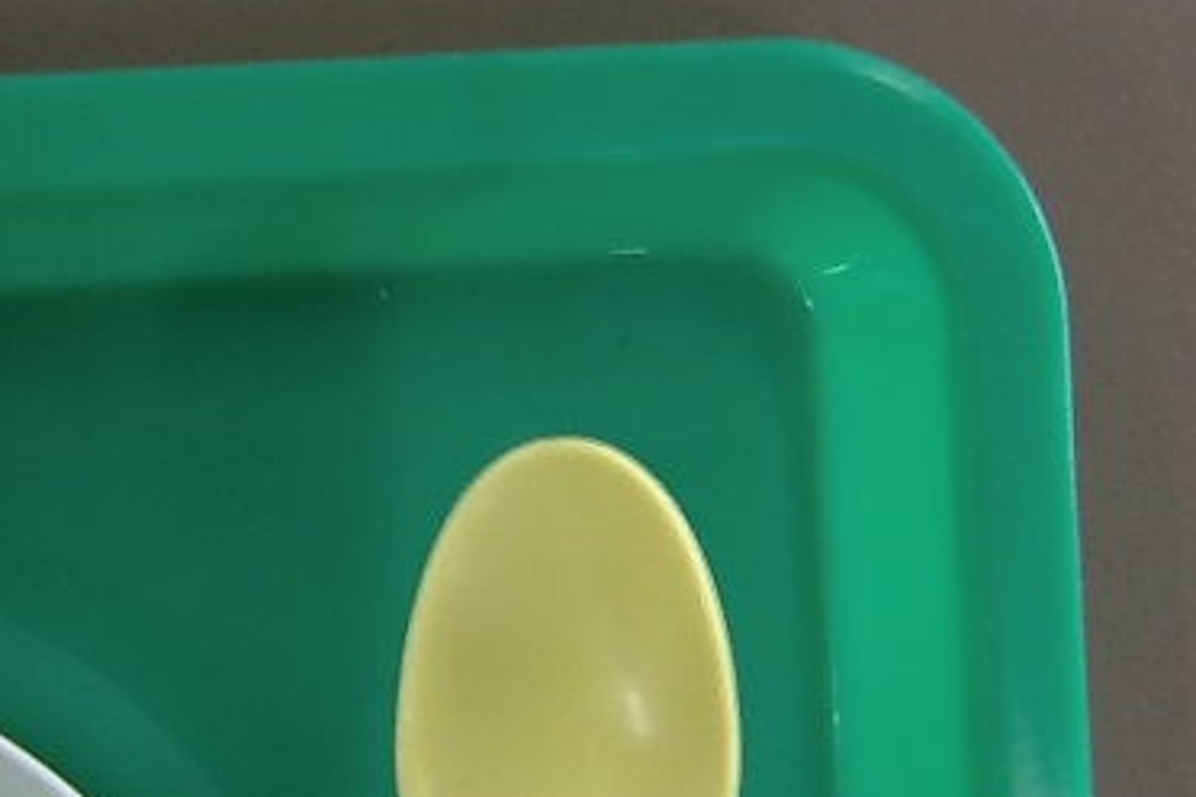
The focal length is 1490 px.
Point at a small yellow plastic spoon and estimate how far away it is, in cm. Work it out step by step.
Position in the image: (564, 702)
Opposite edges: (400, 795), (734, 795)
Apparent size = 734 - 400 = 334 px
Actual size ≈ 3.4 cm
Depth = focal length · actual size / apparent size = 1490 · 3.4 / 334 = 15.2 cm
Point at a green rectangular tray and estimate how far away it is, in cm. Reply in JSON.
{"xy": [72, 400], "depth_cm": 21.4}
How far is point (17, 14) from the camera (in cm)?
21.3
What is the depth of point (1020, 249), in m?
0.184
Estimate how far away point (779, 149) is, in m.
0.185
